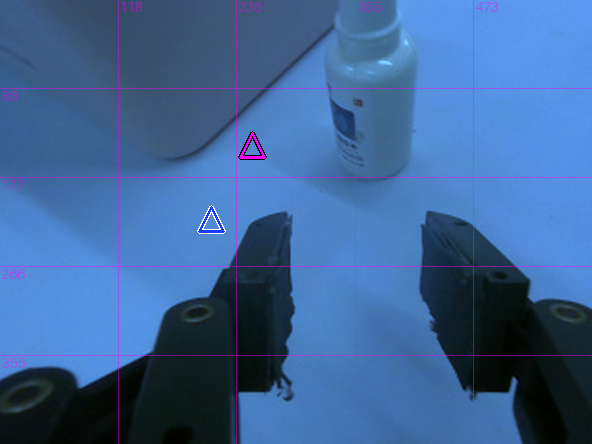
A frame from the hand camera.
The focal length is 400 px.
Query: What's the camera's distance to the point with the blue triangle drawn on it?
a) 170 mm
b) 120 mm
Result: a
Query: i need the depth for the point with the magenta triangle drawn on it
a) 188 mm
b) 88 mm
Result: a
